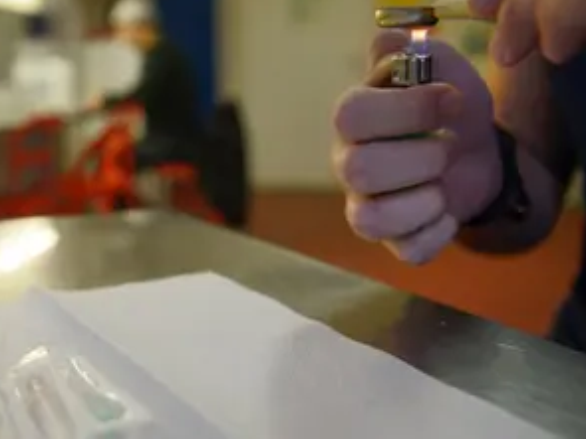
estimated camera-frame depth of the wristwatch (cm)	73.0
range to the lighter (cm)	64.3
